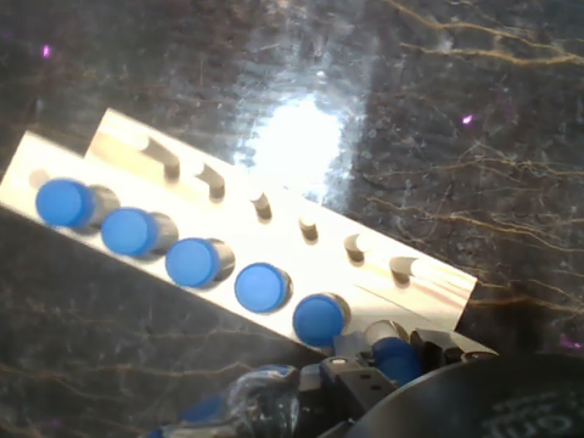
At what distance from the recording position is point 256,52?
1.103 feet

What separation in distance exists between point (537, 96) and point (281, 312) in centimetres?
21.0

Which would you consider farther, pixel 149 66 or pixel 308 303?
pixel 149 66

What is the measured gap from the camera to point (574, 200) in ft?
1.079

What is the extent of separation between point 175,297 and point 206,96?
0.403ft

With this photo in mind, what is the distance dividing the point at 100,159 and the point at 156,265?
0.354 feet

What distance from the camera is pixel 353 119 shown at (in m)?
0.333

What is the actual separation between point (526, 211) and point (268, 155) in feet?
0.518

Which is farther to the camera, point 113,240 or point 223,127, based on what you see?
point 223,127

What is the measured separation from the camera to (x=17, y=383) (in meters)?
0.331

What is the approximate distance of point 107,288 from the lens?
1.090ft

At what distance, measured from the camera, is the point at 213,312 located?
0.331m

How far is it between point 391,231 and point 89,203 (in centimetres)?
17.7

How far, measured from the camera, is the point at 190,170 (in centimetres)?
32.3

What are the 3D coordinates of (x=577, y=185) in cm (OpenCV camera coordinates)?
(17.0, -2.0, 32.9)

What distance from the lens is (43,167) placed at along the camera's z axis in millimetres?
251

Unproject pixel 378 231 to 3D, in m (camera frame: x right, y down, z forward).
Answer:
(0.052, 0.008, 0.329)

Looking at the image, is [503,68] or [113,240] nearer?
[113,240]

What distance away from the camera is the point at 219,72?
13.23 inches

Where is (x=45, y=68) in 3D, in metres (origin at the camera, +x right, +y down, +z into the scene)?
(-0.150, -0.091, 0.338)

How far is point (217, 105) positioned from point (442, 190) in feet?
0.477
